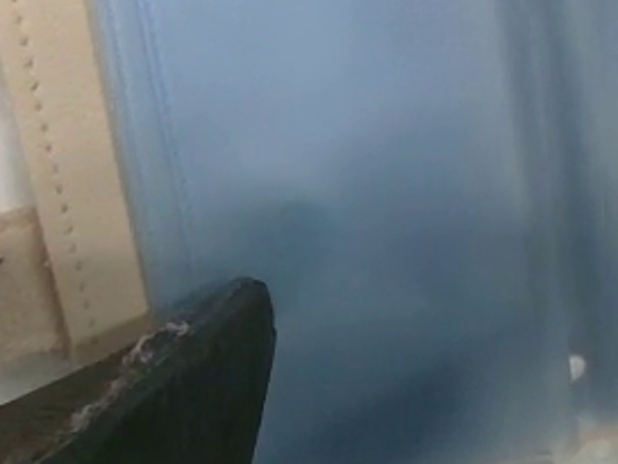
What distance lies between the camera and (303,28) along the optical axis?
15.2 centimetres

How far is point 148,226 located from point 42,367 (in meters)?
0.026

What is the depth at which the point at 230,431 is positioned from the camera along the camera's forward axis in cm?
12.9

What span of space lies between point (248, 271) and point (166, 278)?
12 millimetres

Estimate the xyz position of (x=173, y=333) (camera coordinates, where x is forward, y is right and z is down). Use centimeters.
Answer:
(12.4, -1.5, 1.2)

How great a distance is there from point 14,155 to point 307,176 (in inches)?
1.63

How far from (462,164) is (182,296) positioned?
1.89 inches

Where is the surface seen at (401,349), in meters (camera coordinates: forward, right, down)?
(0.164, 0.016, 0.019)

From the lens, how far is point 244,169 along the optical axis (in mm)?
154

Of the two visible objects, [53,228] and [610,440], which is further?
[610,440]

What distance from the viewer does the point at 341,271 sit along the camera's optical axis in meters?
0.160

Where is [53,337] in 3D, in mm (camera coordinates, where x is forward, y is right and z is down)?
(156, -36, 15)

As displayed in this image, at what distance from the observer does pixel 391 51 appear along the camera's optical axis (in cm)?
15.5

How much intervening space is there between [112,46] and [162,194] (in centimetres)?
2.2

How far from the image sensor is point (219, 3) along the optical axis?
0.150 metres

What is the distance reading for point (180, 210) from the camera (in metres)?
0.154

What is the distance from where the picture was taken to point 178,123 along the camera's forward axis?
0.151m

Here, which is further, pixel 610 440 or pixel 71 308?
pixel 610 440

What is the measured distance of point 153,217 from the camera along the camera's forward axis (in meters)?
0.154
